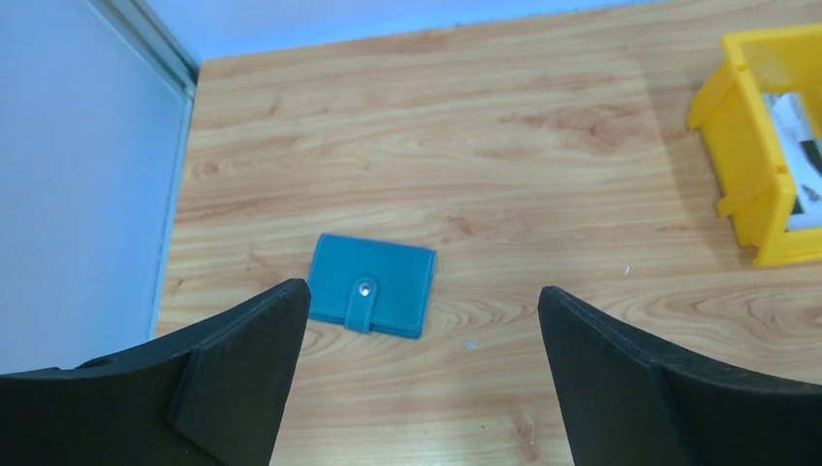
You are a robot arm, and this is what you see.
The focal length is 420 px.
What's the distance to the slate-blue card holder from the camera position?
approximately 0.351 metres

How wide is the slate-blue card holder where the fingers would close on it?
approximately 0.103 metres

